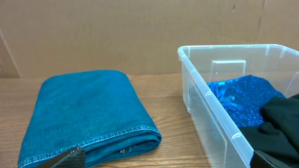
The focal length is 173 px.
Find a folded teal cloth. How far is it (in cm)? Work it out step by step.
Location: (87, 114)
Edge pixels: (29, 125), (148, 114)
Span in the image = √((148 − 29)² + (125 − 114)²) = 120 px
Real span ≈ 20.8 cm
Distance from the camera = focal length × real span ÷ span in the image = 173 × 20.8 ÷ 120 = 30.0 cm
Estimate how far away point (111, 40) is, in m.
0.549
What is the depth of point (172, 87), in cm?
52.3
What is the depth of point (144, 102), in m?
0.450
